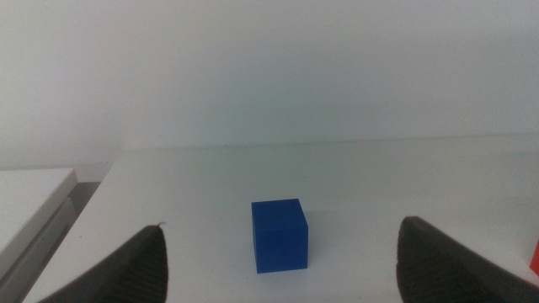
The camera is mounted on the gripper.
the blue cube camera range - 0.35m
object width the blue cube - 0.05m
